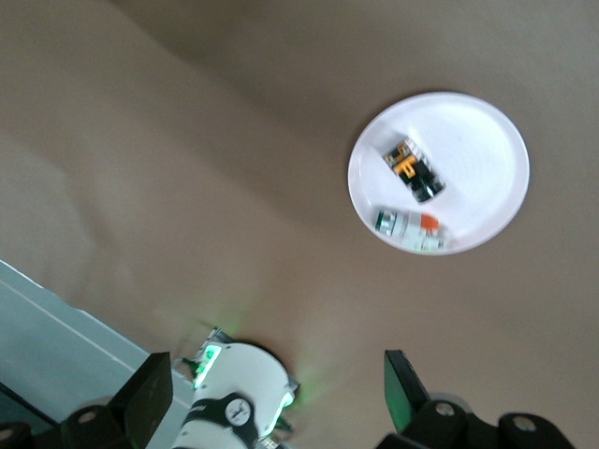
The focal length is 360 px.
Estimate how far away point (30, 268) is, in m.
0.734
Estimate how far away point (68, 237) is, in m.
0.646
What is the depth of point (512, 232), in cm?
40.8
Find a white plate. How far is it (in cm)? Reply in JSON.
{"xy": [471, 144], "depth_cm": 37.1}
